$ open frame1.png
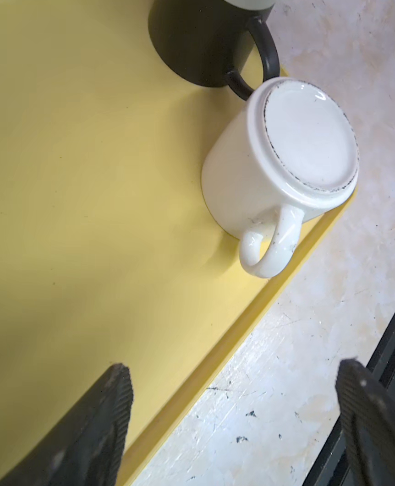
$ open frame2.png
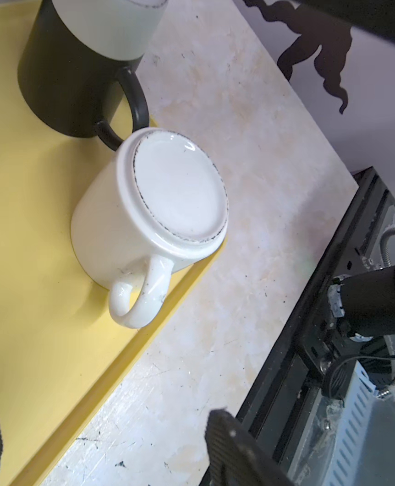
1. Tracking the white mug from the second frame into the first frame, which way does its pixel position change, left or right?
right
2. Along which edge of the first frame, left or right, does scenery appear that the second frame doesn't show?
left
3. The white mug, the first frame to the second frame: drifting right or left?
left
